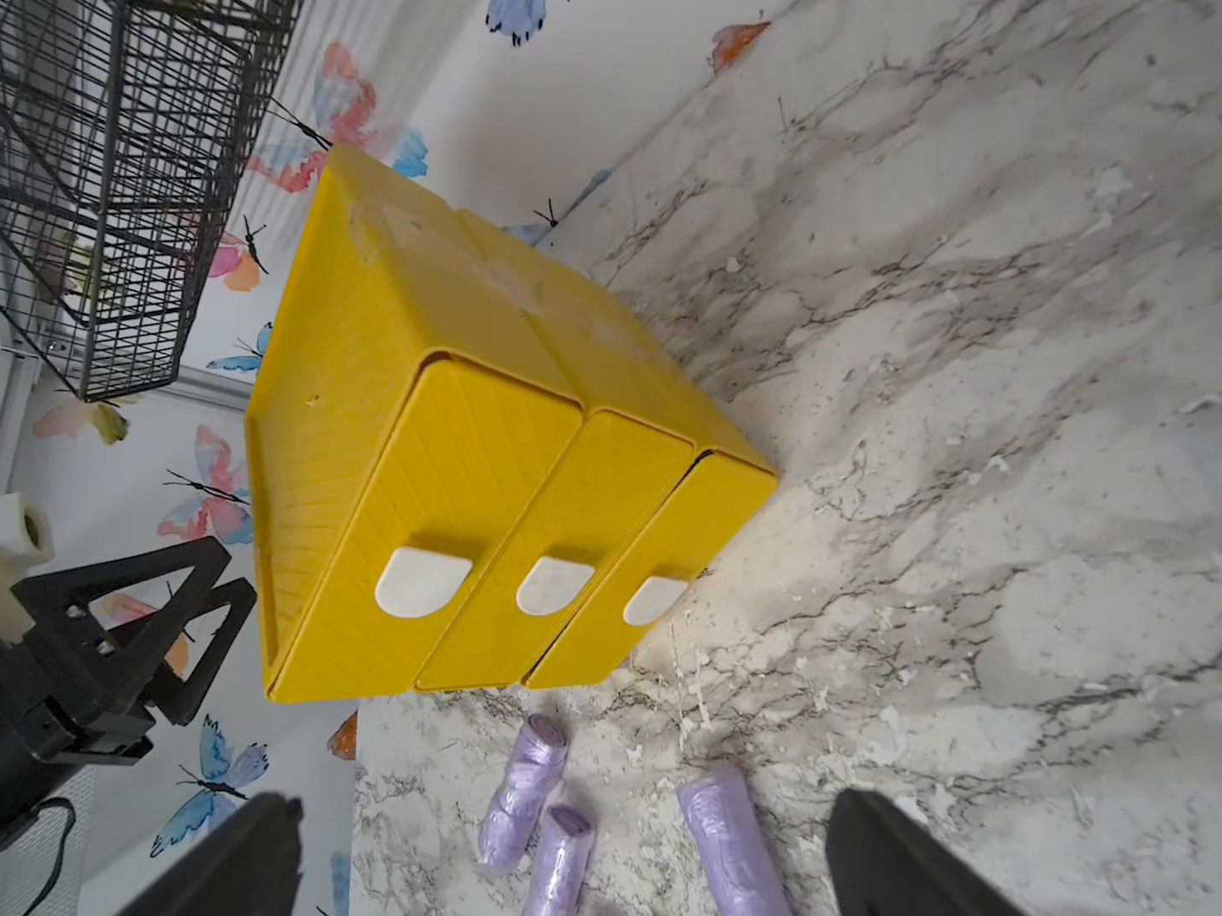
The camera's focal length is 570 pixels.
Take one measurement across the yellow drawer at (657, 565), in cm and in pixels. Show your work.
Actual size ≈ 18.0 cm
Edge pixels: (551, 687), (746, 464)
Size in the image = √((746 − 551)² + (687 − 464)²) = 296 px
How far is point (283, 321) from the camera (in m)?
0.341
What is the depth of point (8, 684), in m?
0.238
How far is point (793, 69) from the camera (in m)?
0.361
